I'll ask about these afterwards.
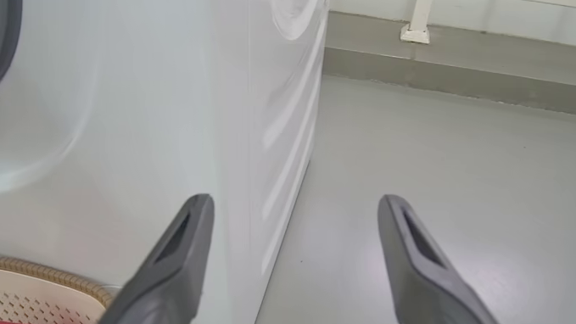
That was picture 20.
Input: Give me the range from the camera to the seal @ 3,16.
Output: 9.4 inches
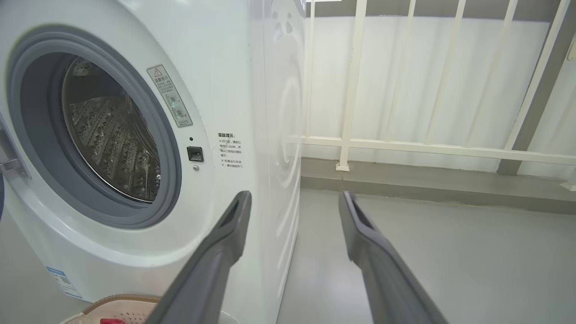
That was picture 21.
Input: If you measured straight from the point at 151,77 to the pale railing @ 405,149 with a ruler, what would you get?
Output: 40.4 inches
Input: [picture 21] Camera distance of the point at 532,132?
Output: 37.4 inches
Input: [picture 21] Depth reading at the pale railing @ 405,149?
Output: 39.6 inches
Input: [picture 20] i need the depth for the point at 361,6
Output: 38.8 inches
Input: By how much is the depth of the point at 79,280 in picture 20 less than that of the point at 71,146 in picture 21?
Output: 2.3 inches
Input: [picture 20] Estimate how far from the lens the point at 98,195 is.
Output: 11.7 inches
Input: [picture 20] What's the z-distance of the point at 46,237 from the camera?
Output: 13.7 inches
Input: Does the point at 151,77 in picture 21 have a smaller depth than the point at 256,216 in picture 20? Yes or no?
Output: yes
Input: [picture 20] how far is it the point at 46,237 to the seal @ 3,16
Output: 7.4 inches
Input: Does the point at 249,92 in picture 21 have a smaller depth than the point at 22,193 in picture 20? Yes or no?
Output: yes
